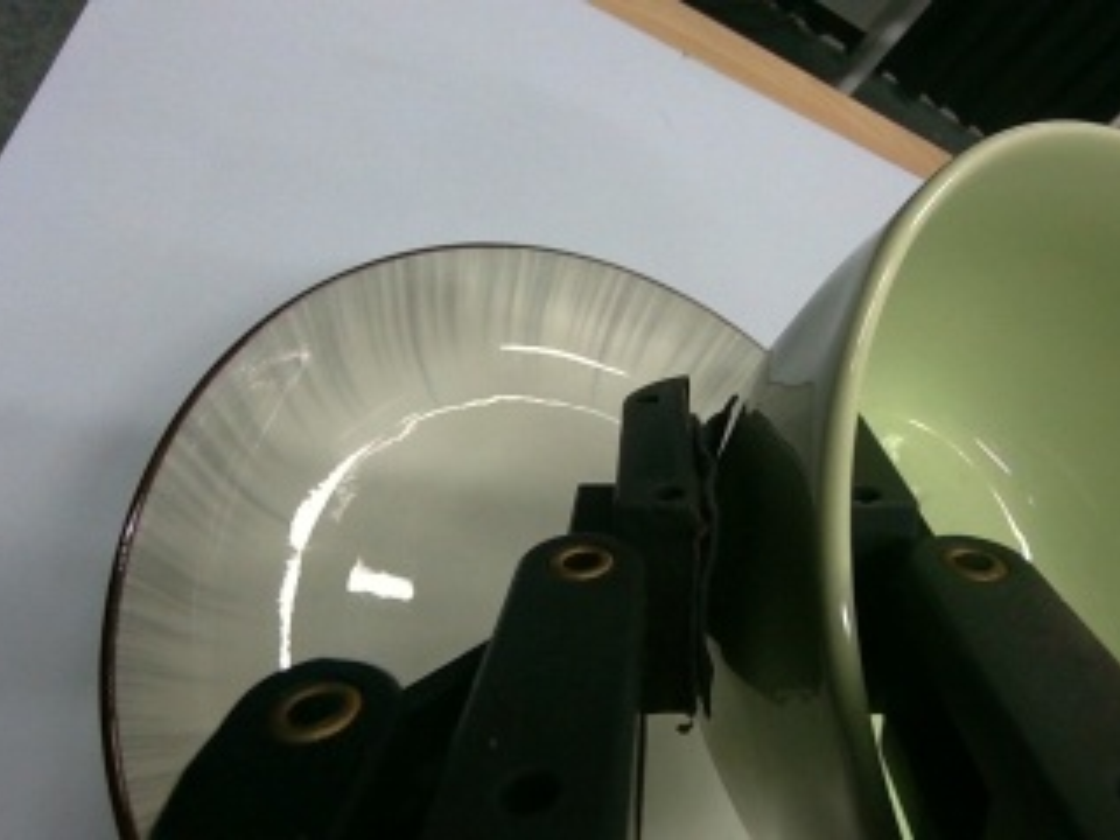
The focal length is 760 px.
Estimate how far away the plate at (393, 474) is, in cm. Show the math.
True size ≈ 14.2 cm
Opposite edges: (106, 738), (598, 259)
Apparent size = √((598 − 106)² + (738 − 259)²) = 687 px
Depth = focal length × true size / apparent size = 760 × 14.2 / 687 = 15.7 cm
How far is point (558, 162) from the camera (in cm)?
26.6
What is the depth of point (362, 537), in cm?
15.7
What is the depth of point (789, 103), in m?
0.44
